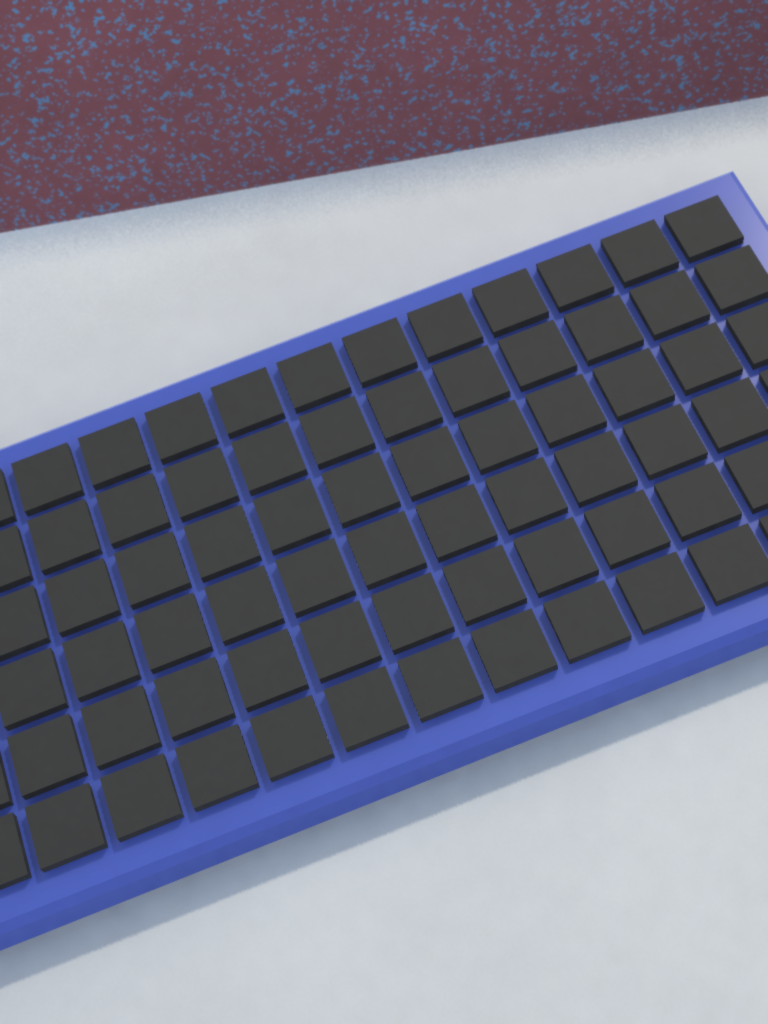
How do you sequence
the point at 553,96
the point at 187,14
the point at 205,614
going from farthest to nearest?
the point at 553,96
the point at 187,14
the point at 205,614

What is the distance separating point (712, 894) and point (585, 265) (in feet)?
0.56

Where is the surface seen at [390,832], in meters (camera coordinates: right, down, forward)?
(0.002, 0.077, 0.373)

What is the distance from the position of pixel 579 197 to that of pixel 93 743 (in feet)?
0.69

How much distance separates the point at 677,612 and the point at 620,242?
0.11m

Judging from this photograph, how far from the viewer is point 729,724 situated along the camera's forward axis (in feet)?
1.23

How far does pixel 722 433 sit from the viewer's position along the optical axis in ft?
1.29

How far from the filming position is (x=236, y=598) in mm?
389

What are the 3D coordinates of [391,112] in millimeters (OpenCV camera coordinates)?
(3, -159, 622)

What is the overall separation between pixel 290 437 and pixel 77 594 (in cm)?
6.8

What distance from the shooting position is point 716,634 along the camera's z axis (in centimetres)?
37.1

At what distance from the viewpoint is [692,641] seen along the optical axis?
37.1 centimetres

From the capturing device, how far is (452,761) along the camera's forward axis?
1.217 feet

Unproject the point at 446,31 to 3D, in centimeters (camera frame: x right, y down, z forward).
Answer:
(2.4, -18.1, 58.8)

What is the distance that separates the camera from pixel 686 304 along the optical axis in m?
0.41

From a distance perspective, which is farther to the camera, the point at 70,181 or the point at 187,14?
the point at 70,181

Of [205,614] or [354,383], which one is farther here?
[354,383]

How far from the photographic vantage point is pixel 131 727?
1.235 ft

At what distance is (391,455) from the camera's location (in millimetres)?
407

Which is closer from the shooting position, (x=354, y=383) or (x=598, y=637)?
(x=598, y=637)

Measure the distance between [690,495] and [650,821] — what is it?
0.08 m

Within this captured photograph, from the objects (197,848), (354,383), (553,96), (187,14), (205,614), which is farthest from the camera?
(553,96)

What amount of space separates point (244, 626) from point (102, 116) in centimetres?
29.6
